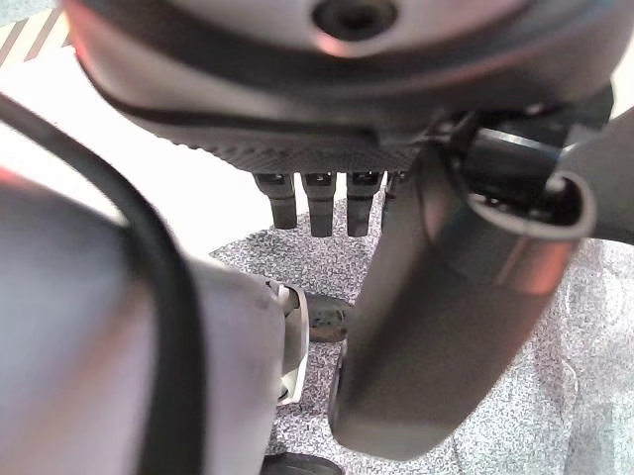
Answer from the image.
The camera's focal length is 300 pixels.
Query: Which one's nearer, pixel column 490, row 448 or pixel column 46, row 323?
(A) pixel column 490, row 448
(B) pixel column 46, row 323
Result: B
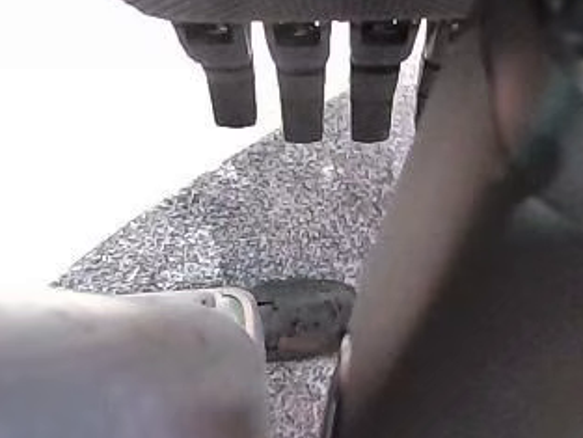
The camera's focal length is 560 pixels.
Query: Which one's nearer, pixel column 177, row 17 or pixel column 481, row 172?
(A) pixel column 481, row 172
(B) pixel column 177, row 17
Result: A
